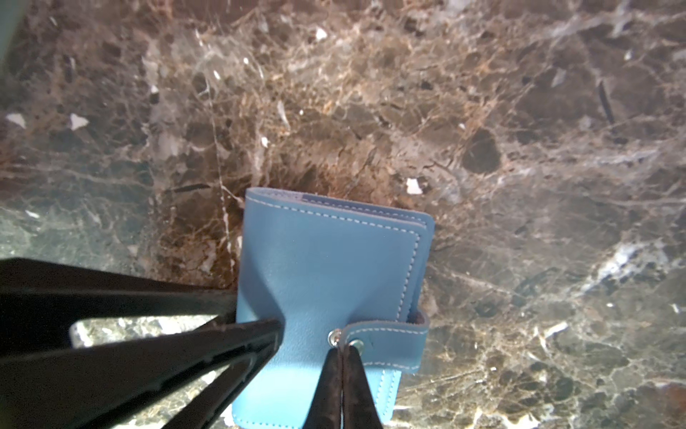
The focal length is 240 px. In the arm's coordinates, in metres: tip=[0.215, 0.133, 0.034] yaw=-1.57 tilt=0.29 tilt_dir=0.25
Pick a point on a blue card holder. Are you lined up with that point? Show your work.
Blue card holder: pixel (334, 256)
Where the gripper would land: (341, 320)
Gap right in the image ≈ -0.001 m
Gap up in the image ≈ 0.037 m
Image right, in the arm's axes = (cos(yaw), sin(yaw)) = (cos(-1.57), sin(-1.57)) = (0.001, -1.000)
Image up, in the arm's axes = (-sin(yaw), cos(yaw)) = (1.000, 0.001)
Move = gap right × image right + gap up × image up = -0.001 × (0.001, -1.000) + 0.037 × (1.000, 0.001) = (0.037, 0.001) m
Target = tip + move = (0.215, 0.133) + (0.037, 0.001) = (0.252, 0.134) m
Length of the move = √(0.037² + 0.001²) = 0.037 m
Lined up (within 0.02 m)? 0.037 ≥ 0.02, so no
